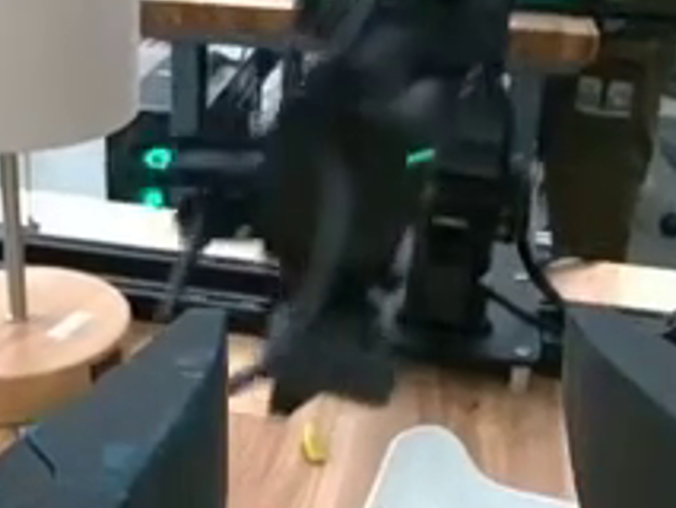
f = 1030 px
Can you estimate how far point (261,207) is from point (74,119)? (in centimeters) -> I get 18.5 centimeters.
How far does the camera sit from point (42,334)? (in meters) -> It's 0.623 meters away.
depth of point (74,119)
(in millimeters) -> About 535 millimeters from the camera.
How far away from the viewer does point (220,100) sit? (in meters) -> It's 2.115 meters away.
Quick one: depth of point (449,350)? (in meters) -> Roughly 0.671 meters from the viewpoint.
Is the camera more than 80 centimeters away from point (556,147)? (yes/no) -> Yes.
